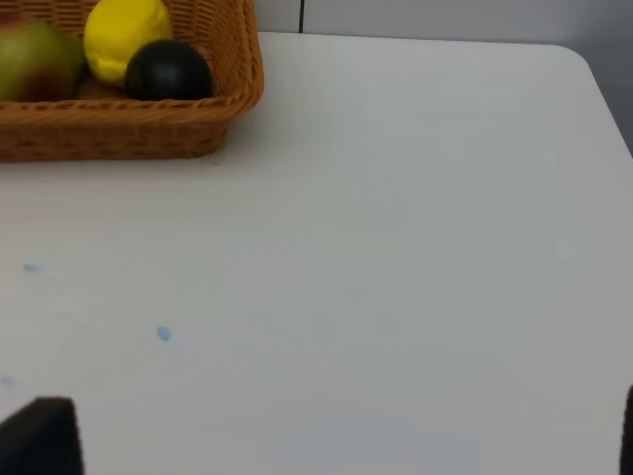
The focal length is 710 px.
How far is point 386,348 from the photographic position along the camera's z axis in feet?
1.470

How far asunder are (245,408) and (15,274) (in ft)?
0.592

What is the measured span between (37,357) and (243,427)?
5.18 inches

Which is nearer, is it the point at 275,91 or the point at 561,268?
the point at 561,268

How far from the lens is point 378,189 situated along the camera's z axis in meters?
0.549

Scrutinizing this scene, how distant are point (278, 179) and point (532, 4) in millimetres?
312

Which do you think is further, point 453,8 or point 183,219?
point 453,8

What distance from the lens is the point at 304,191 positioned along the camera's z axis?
1.775 feet

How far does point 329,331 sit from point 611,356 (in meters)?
0.181

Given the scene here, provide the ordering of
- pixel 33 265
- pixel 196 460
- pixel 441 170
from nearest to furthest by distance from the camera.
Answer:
1. pixel 196 460
2. pixel 33 265
3. pixel 441 170

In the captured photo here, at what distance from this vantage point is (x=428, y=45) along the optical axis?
2.274 feet

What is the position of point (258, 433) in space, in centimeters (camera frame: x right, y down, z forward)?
(-3.3, 11.1, 40.4)

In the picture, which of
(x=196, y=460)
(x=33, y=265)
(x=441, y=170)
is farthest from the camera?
(x=441, y=170)

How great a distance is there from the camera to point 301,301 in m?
0.469

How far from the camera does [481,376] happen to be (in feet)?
1.440

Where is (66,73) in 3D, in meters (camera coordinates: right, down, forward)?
(-0.182, -0.120, 0.529)

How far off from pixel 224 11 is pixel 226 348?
31.7 centimetres

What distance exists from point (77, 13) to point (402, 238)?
1.121ft

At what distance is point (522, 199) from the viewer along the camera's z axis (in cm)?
55.1

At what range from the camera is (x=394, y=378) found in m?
0.434

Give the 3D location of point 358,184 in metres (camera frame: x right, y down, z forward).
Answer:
(0.033, -0.041, 0.551)

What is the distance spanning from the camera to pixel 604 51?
70.4 centimetres

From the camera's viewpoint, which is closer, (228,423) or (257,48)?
(228,423)
